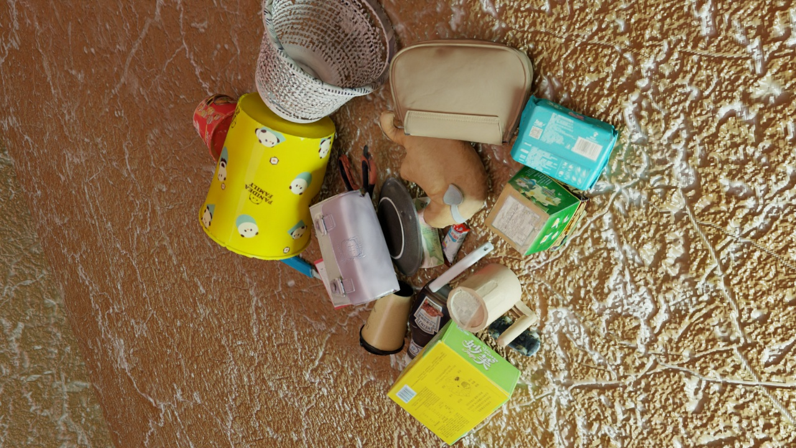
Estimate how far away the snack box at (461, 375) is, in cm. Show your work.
Edges: (487, 345), (423, 425)
True span across the line of sight ≈ 18.5 cm
Apparent span = √((487 − 423)² + (425 − 345)²) = 102 px
Focal length ≈ 570 px
Depth = focal length × true span ÷ apparent span = 570 × 18.5 ÷ 102 = 103.4 cm
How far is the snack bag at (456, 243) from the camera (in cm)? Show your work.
Edges: (465, 223), (445, 259)
True span across the line of sight ≈ 7.1 cm
Apparent span = √((465 − 445)² + (259 − 223)²) = 41 px
Depth = focal length × true span ÷ apparent span = 570 × 7.1 ÷ 41 = 98.7 cm
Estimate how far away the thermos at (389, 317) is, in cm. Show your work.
Edges: (399, 280), (384, 355)
True span across the line of sight ≈ 14.9 cm
Apparent span = √((399 − 384)² + (355 − 280)²) = 76 px
Depth = focal length × true span ÷ apparent span = 570 × 14.9 ÷ 76 = 111.8 cm
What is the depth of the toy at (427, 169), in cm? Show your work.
Edges: (387, 110), (445, 226)
True span across the line of sight ≈ 21.1 cm
Apparent span = √((445 − 387)² + (226 − 110)²) = 130 px
Depth = focal length × true span ÷ apparent span = 570 × 21.1 ÷ 130 = 92.5 cm
